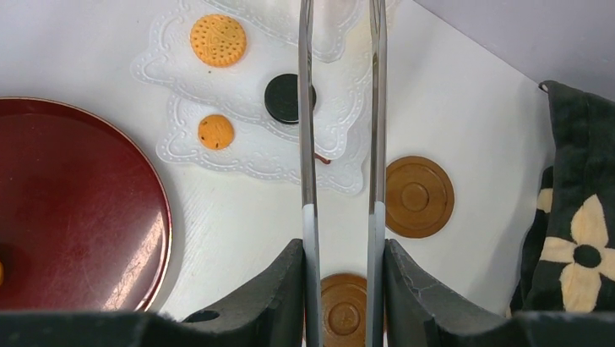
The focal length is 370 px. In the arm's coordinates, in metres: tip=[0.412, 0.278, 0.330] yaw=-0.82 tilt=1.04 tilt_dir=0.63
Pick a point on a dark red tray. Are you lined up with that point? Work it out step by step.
Dark red tray: at (83, 217)
Spot straight below the gripper: (296, 252)
Error right in the image ~ -0.242 m
Error up in the image ~ 0.038 m
Image right, in the arm's axes = (cos(yaw), sin(yaw)) = (cos(-0.82), sin(-0.82)) = (0.682, -0.731)
Image up, in the arm's axes = (-sin(yaw), cos(yaw)) = (0.731, 0.682)
Move = error right * image right + error up * image up = -0.242 * (0.682, -0.731) + 0.038 * (0.731, 0.682) = (-0.137, 0.203) m
Target = tip + move = (0.412, 0.278) + (-0.137, 0.203) = (0.275, 0.481) m
Length of the move = sqrt((-0.137)**2 + 0.203**2) = 0.245 m
Lined up (within 0.02 m)? 0.245 >= 0.02, so no
